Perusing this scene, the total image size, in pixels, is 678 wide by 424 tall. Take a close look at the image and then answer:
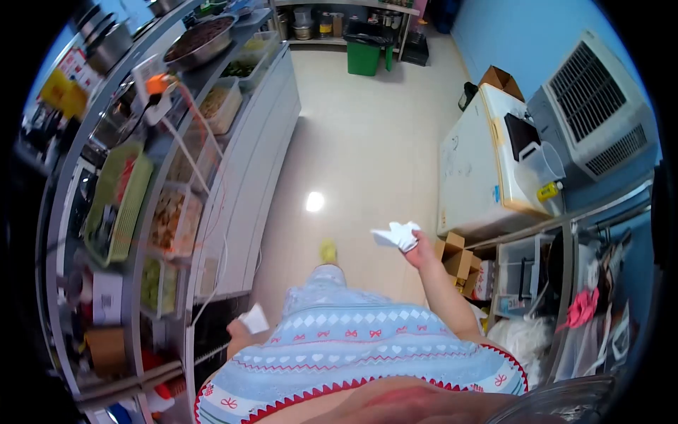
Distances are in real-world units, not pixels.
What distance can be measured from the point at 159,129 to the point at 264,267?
1.074 meters

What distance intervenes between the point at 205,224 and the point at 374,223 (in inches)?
48.11

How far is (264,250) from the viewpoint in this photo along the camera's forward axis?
1.378 m

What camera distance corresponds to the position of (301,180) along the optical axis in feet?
5.342

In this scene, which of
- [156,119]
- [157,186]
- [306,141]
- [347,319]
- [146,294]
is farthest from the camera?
[306,141]

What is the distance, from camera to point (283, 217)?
1.523 metres

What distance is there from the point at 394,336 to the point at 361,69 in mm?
2235

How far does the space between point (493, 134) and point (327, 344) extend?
1.150m

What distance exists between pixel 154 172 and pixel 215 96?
451mm

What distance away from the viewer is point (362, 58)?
163.4 centimetres

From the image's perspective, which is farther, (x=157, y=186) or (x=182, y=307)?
(x=182, y=307)

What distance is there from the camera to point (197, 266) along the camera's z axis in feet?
2.283

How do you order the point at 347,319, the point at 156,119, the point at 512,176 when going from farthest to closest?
the point at 512,176, the point at 156,119, the point at 347,319

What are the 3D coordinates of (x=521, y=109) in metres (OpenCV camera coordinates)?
(1.025, -0.583, 0.772)

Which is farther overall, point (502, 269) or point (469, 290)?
point (469, 290)

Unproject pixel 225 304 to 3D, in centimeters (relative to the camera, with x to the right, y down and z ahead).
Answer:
(-63.5, 51.3, 103.7)

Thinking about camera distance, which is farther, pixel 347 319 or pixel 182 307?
pixel 182 307

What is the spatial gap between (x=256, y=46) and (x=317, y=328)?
4.254 ft

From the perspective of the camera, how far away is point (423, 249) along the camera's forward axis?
53.6 cm

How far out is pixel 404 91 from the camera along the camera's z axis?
1.821 metres

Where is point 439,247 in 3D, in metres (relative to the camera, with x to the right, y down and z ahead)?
(0.591, 0.191, 1.145)

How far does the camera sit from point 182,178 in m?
0.696

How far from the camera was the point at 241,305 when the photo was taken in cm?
122.6
